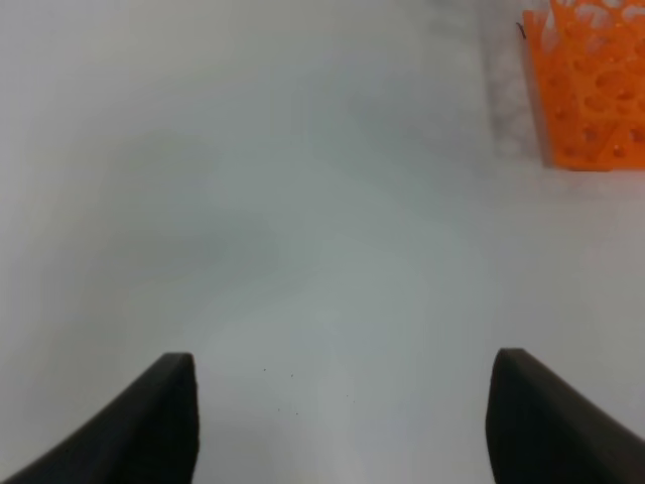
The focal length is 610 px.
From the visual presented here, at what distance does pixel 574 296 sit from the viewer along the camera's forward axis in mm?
380

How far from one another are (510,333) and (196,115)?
260mm

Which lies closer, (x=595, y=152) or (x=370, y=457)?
(x=370, y=457)

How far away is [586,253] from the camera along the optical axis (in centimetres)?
39.6

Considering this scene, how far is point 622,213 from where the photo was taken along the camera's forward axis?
1.357 feet

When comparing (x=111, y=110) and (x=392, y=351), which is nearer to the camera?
(x=392, y=351)

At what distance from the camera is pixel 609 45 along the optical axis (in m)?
0.418

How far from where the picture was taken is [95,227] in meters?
0.388

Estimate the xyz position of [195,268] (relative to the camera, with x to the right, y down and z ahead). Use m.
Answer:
(-0.082, 0.014, 0.377)

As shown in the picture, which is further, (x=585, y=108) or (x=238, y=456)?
(x=585, y=108)

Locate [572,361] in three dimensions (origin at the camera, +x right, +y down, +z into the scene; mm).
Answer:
(142, 67, 359)

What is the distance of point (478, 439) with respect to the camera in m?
0.333

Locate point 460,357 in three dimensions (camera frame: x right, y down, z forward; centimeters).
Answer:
(7.6, 6.5, 35.6)

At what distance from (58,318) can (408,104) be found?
27.8 cm

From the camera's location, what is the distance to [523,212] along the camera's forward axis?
1.346 feet

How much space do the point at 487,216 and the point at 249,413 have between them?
19.9 centimetres

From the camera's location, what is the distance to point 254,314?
1.192 ft

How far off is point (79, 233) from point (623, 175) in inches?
14.42

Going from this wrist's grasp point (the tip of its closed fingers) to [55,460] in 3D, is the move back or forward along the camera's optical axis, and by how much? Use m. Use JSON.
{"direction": "back", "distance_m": 0.035}

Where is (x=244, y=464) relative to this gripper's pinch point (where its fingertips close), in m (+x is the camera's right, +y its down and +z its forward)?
(-0.047, 0.084, 0.197)

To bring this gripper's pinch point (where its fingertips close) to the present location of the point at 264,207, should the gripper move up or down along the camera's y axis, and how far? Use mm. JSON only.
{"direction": "up", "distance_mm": 56}

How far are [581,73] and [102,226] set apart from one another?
0.329m

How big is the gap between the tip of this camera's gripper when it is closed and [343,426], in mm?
220

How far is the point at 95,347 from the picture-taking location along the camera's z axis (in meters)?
0.349

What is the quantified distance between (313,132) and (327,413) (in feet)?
0.657
